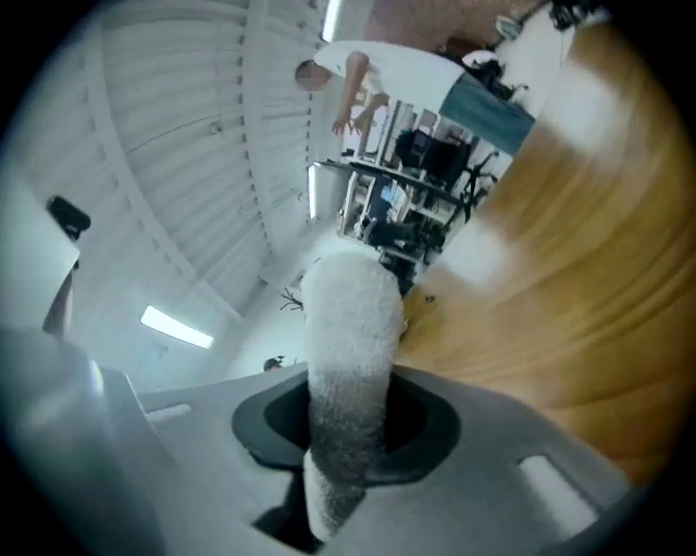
what depth is the cloth at (x=349, y=357) at

That's 0.07 m.

How far into the scene is the surface at (x=264, y=260), counting from the camera?

Around 3.27 m.

what's the real distance the cloth at (x=349, y=357) to the surface at (x=311, y=424)

Around 0.05 m.

